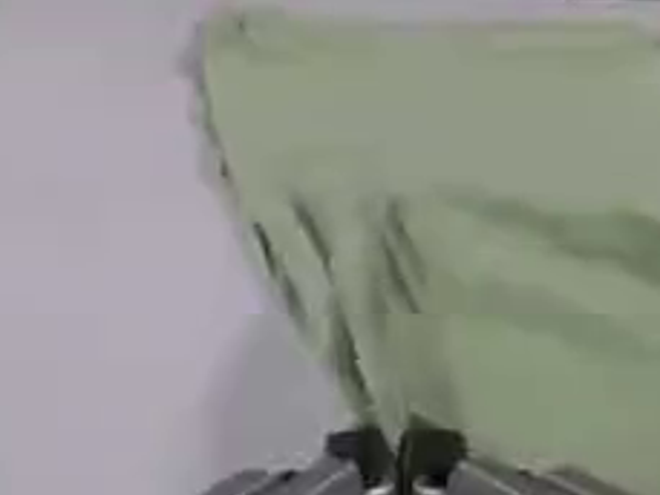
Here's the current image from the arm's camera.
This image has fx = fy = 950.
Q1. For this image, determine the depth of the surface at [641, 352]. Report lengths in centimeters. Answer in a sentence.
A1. Seen from the camera, the surface at [641, 352] lies at a depth of 27.7 cm.

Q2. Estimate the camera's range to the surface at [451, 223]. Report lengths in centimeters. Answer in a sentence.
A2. The camera is separated from the surface at [451, 223] by 32.9 cm.

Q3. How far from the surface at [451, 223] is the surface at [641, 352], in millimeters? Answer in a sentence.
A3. The surface at [641, 352] and the surface at [451, 223] are 81 mm apart.

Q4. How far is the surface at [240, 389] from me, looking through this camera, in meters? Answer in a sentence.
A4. The camera is separated from the surface at [240, 389] by 0.253 m.

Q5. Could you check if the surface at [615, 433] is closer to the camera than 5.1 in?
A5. no

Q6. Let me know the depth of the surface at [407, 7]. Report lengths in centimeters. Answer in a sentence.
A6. The surface at [407, 7] appears at a camera distance of 52.5 cm.

